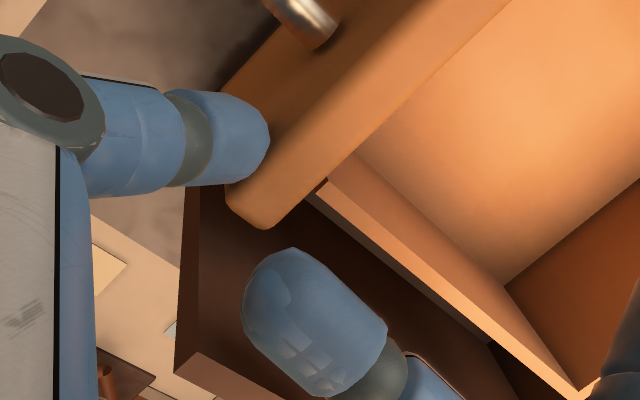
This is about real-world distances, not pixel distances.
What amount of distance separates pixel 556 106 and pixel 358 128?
4.94 inches

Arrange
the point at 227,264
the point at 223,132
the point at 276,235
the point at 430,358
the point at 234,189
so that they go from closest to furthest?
1. the point at 223,132
2. the point at 234,189
3. the point at 227,264
4. the point at 276,235
5. the point at 430,358

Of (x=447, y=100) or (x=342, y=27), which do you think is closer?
(x=342, y=27)

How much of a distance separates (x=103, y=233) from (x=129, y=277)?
137 millimetres

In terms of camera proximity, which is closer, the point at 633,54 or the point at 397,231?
the point at 397,231

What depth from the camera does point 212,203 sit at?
18.1cm

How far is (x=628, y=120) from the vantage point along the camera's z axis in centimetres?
23.3

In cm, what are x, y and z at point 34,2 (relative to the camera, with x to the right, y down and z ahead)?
(-52.3, -36.2, 103.2)

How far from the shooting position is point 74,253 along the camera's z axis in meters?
0.066

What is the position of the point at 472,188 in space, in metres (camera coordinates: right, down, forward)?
(0.064, -0.005, 0.237)

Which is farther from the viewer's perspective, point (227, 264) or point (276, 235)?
point (276, 235)

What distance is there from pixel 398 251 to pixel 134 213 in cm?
15.1

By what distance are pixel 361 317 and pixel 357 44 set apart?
0.065 meters

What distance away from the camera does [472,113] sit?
219 millimetres

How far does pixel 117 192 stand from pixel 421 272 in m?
0.101

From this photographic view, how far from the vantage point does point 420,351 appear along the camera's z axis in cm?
23.4

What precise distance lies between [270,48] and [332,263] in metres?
0.089

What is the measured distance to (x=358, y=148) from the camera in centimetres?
21.8

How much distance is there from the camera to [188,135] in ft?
0.360

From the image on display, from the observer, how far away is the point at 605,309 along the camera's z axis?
0.226m

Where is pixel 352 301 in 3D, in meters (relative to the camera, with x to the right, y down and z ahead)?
(0.006, 0.020, 0.113)

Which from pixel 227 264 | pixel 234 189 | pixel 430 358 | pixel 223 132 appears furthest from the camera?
pixel 430 358

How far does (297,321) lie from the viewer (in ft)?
0.344
